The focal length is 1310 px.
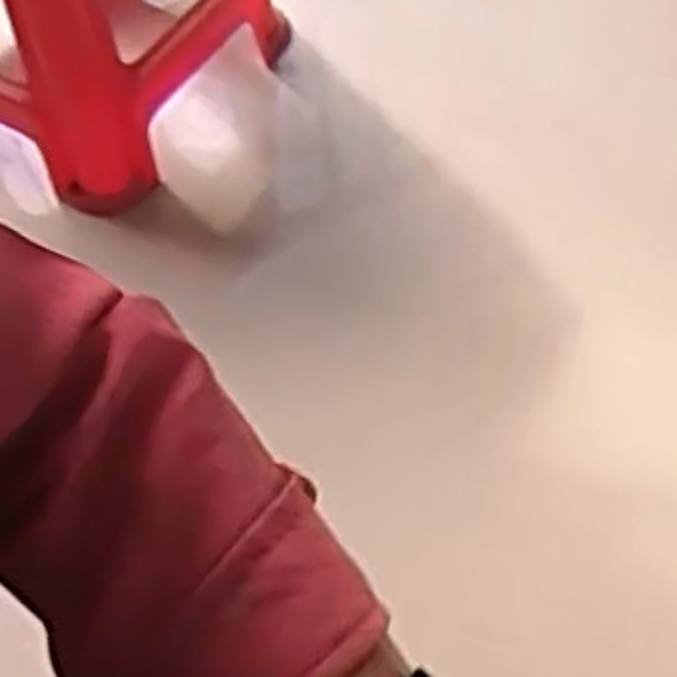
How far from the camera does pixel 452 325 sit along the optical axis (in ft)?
4.698

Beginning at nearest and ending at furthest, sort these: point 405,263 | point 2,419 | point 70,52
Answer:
point 2,419 → point 70,52 → point 405,263

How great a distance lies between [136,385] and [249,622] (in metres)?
0.069

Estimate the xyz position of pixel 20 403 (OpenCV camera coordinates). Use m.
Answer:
(-0.080, 0.016, 0.343)

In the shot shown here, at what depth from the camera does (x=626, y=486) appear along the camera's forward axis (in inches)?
53.50

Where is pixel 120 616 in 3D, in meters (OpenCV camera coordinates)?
(-0.058, 0.074, 0.365)

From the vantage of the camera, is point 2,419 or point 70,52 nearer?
point 2,419

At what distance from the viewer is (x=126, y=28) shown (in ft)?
5.341

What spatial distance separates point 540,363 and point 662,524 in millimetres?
208

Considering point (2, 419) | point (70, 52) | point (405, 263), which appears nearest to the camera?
point (2, 419)

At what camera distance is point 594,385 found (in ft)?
4.507

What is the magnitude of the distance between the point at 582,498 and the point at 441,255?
0.997 ft

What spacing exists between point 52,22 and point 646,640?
0.861m

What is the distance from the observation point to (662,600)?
1.336 meters

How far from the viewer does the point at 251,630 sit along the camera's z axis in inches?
13.76

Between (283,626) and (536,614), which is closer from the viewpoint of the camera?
(283,626)

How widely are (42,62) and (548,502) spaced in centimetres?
68.8

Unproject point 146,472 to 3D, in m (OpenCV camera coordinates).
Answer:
(-0.050, 0.035, 0.351)

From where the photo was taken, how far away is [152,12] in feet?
5.583

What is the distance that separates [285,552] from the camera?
13.99 inches

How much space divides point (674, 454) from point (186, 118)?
0.710 meters

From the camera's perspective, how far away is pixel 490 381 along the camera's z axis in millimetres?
1410

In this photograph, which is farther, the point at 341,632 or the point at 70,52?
the point at 70,52
